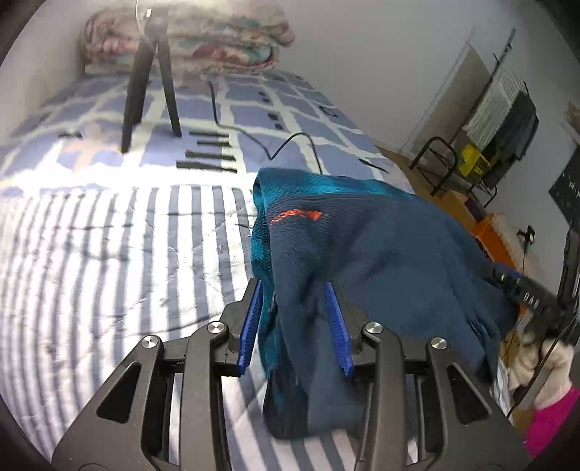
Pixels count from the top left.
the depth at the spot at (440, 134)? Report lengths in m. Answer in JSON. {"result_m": 1.664}
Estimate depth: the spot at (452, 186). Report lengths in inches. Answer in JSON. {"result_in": 64.5}
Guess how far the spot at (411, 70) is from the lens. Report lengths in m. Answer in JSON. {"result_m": 1.150}
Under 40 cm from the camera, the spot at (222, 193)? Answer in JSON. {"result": true}
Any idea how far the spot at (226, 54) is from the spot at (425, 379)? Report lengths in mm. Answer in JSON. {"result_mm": 872}
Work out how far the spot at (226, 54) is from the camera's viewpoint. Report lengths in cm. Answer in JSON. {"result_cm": 56.6}
